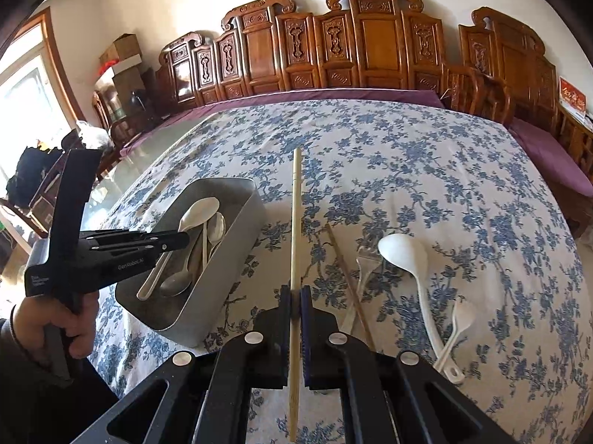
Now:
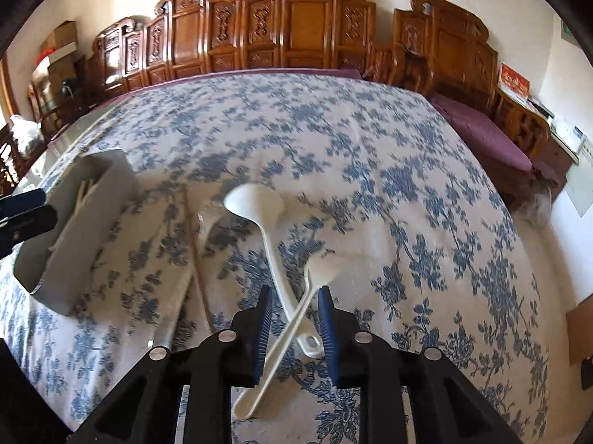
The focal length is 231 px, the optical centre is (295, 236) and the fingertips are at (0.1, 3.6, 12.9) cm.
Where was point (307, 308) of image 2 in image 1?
[452, 346]
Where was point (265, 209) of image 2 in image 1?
[418, 261]
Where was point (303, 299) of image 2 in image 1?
[450, 339]
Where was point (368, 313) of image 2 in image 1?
[486, 347]
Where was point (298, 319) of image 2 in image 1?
[445, 354]
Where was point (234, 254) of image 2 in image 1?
[389, 299]
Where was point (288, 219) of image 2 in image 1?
[428, 267]
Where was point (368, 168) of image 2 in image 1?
[480, 216]
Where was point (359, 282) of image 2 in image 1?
[480, 323]
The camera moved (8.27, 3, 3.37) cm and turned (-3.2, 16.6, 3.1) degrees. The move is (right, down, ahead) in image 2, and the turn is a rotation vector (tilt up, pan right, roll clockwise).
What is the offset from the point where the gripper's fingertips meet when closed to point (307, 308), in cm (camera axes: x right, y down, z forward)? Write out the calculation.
Same point in image 1: (452, 346)
Lens distortion: too large to triangulate
Depth by eye ≈ 15.8 cm
Right of the camera ≈ 0.9 cm
Down from the camera ≈ 5.1 cm
From the fingertips = (right, down, depth) - fingertips = (0.9, 5.1, 15.8) - (0.1, 3.6, 12.9) = (0.8, 1.5, 2.9) cm
Would the fingertips close on that exact spot? no
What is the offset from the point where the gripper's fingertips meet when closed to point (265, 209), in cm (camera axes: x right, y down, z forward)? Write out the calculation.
Same point in image 1: (418, 261)
Lens distortion: too large to triangulate
Depth by eye ≈ 19.4 cm
Right of the camera = (x - centre x) * depth / focal length = (265 - 295) * 19.4 / 231 = -2.5 cm
Down from the camera = (y - centre y) * depth / focal length = (209 - 236) * 19.4 / 231 = -2.3 cm
From the fingertips = (right, down, depth) - fingertips = (-2.5, -2.3, 19.4) - (0.1, 3.6, 12.9) = (-2.6, -5.9, 6.5) cm
Would the fingertips close on that exact spot? no
